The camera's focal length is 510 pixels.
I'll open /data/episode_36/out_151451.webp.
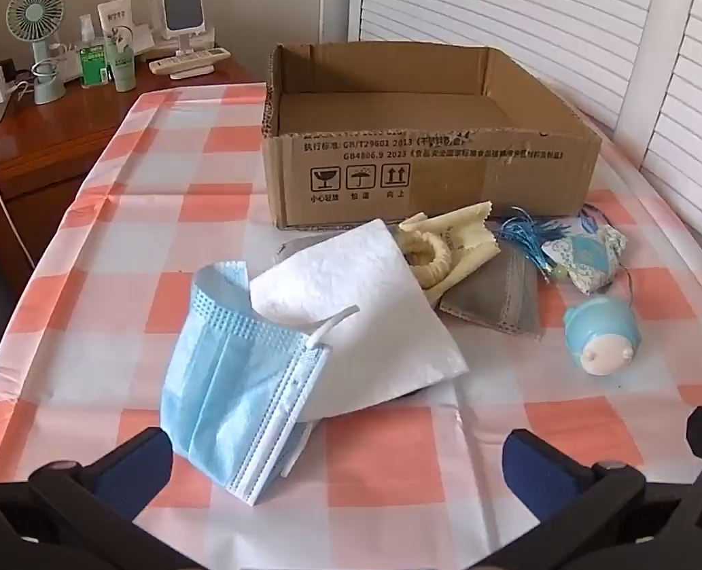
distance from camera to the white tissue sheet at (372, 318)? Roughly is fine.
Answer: 0.28 m.
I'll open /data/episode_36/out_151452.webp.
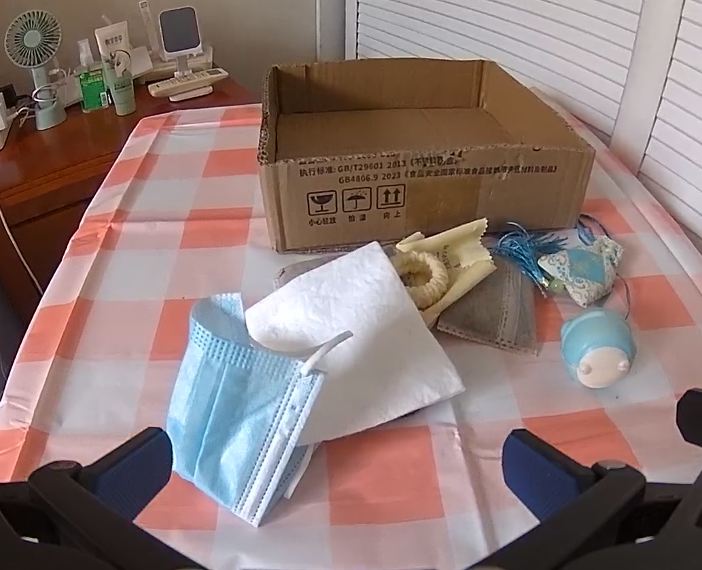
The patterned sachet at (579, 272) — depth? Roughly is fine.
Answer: 0.33 m.
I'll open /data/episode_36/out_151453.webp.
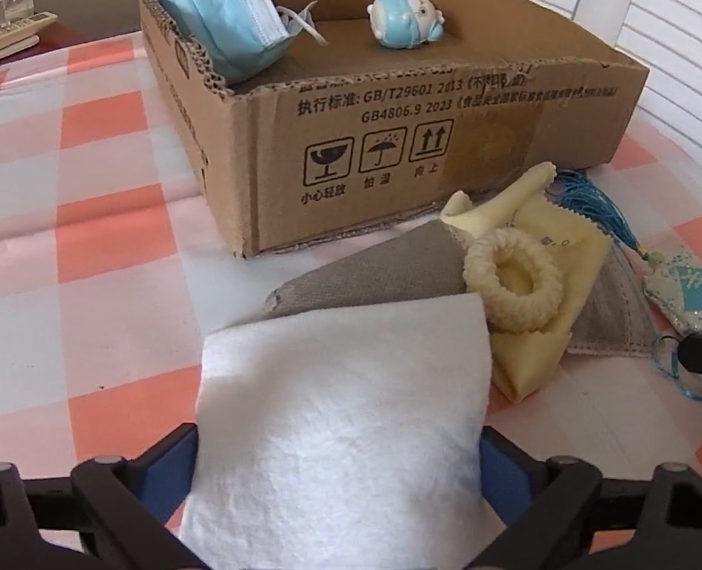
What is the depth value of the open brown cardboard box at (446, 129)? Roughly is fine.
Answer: 0.21 m.
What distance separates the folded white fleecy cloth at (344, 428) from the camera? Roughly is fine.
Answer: 0.14 m.
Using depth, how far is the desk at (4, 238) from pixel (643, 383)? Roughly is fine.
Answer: 0.30 m.
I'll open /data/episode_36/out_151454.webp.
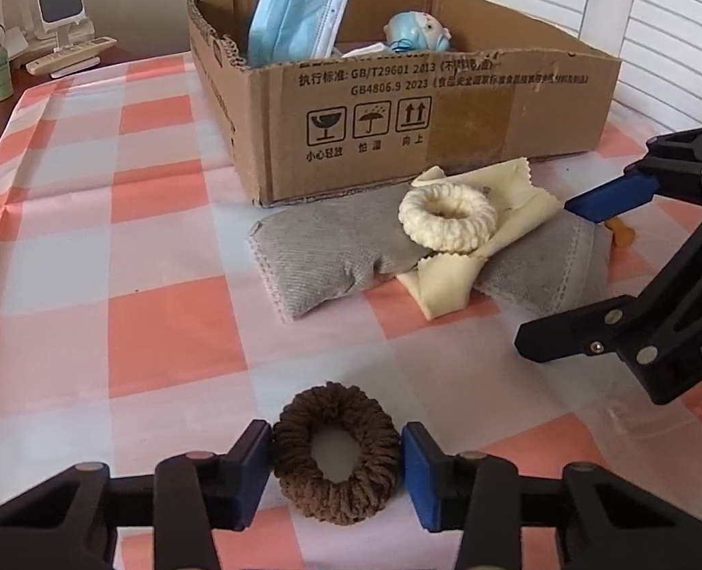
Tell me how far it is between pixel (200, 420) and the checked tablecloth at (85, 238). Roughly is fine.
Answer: 0.13 m.
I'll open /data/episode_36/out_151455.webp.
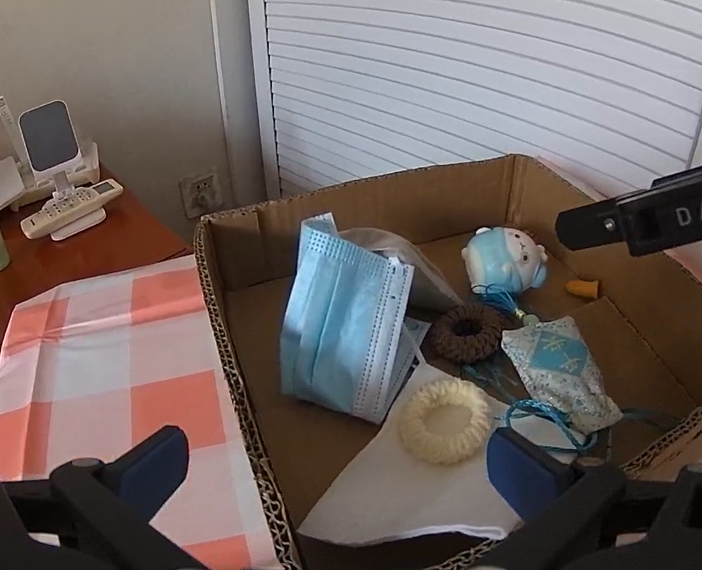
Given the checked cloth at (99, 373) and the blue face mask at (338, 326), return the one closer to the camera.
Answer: The blue face mask.
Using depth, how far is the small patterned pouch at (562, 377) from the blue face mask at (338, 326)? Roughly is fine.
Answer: 0.12 m.
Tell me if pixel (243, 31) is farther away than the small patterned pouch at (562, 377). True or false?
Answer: True.
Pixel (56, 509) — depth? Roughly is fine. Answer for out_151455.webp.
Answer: 0.08 m.
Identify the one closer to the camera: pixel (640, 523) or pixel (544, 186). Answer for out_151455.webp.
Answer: Pixel (640, 523).
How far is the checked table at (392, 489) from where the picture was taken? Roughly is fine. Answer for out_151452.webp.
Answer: 0.24 m.
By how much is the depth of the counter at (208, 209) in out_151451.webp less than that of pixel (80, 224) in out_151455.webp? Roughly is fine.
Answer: 0.16 m.
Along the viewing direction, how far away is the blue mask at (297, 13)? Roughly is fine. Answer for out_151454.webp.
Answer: 0.32 m.
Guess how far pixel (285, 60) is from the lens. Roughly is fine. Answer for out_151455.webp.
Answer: 0.81 m.
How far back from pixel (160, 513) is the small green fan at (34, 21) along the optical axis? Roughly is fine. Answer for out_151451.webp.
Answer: 0.42 m.
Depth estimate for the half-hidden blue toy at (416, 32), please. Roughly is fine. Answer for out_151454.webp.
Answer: 0.38 m.
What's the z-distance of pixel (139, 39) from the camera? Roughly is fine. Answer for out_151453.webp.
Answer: 0.36 m.
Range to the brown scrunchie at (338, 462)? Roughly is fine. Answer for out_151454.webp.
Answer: 0.15 m.
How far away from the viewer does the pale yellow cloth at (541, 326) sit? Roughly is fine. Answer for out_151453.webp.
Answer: 0.18 m.
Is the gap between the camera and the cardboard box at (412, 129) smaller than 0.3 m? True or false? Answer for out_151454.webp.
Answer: True.
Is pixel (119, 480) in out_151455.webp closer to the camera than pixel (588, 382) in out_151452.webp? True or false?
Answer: True.
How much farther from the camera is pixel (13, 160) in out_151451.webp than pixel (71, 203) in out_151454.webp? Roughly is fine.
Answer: 0.31 m.
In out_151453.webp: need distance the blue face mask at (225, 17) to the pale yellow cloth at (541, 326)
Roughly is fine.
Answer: 0.23 m.
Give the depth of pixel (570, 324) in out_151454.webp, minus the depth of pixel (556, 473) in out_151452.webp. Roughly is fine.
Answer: 0.07 m.
